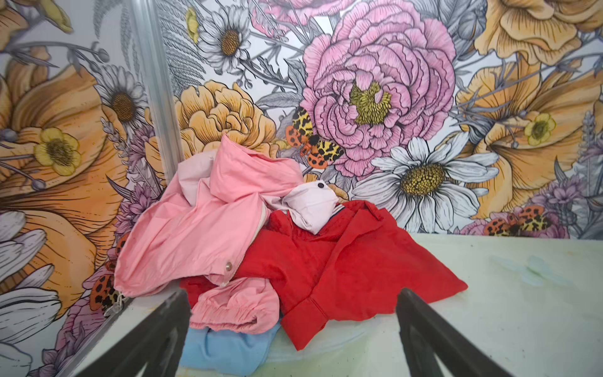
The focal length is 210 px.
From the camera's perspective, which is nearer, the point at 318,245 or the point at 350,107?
the point at 318,245

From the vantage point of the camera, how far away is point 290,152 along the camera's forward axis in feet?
1.777

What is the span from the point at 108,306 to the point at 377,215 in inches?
22.74

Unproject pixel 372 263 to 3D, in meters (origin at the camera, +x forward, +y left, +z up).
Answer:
(0.385, -0.141, -0.138)

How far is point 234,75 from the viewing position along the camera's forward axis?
490 mm

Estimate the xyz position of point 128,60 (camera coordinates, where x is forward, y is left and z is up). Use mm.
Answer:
(423, 332, 227)

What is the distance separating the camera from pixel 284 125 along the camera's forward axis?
20.47 inches

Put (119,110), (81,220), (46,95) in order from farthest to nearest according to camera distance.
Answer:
(119,110), (81,220), (46,95)

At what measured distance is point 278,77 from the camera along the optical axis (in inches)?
19.07

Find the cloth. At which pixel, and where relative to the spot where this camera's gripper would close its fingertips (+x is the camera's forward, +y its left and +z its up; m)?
(228, 349), offset (0.163, 0.079, -0.140)

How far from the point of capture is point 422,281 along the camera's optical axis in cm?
35.8

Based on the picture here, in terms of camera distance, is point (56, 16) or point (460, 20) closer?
point (56, 16)

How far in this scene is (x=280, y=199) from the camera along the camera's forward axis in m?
0.481

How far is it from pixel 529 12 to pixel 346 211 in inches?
19.92

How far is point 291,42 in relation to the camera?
1.506 ft

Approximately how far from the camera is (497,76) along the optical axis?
0.444 m

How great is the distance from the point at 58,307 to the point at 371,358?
461 mm

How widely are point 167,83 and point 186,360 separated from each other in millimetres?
511
